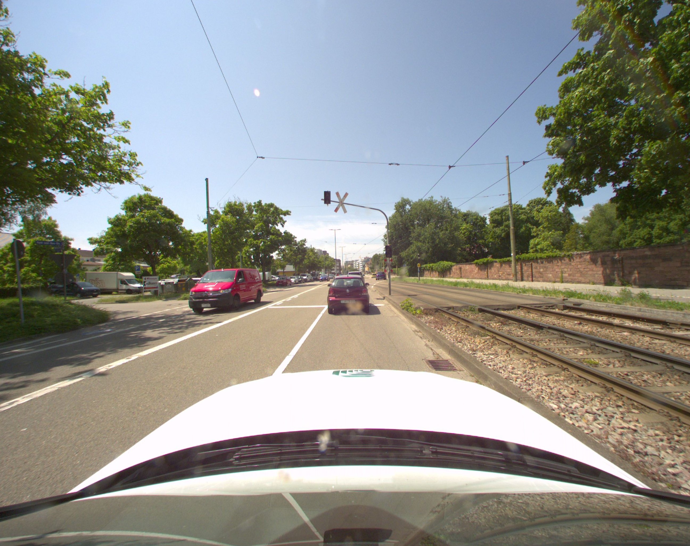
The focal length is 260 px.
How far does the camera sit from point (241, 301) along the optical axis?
12.2 metres

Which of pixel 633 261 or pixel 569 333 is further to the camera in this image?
pixel 633 261

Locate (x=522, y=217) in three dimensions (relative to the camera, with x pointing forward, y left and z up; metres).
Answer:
(76.19, -50.92, 15.73)

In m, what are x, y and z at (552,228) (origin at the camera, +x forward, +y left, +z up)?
(70.04, -54.94, 11.55)

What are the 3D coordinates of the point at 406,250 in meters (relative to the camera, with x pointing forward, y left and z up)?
(54.59, -11.99, 4.30)

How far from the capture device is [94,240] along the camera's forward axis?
71.3 feet

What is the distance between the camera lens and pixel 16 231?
46.4 feet

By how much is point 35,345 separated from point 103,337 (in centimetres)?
163

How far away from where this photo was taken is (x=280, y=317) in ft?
30.3

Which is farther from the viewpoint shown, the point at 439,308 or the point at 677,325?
the point at 439,308

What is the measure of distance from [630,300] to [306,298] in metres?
14.7

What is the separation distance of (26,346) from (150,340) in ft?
12.0

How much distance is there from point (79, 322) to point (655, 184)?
74.3 ft

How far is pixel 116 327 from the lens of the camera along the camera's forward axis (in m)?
9.01

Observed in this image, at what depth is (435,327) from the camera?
688cm

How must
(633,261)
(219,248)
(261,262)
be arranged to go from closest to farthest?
1. (633,261)
2. (219,248)
3. (261,262)

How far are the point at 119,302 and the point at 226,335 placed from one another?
21081 mm

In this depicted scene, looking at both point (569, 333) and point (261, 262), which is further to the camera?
point (261, 262)

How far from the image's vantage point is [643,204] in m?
11.9

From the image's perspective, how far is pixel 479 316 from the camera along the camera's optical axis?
8671mm

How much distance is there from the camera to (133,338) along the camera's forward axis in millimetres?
6615

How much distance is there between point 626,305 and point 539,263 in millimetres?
13229

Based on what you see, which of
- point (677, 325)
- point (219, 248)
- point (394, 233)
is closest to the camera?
point (677, 325)
